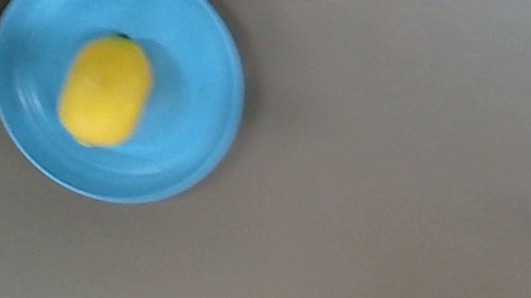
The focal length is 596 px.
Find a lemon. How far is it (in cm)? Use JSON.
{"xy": [106, 91], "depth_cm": 42.4}
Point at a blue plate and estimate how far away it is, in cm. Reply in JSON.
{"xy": [194, 128], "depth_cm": 48.6}
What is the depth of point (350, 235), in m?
0.519
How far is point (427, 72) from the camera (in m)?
0.481
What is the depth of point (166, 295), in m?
0.539
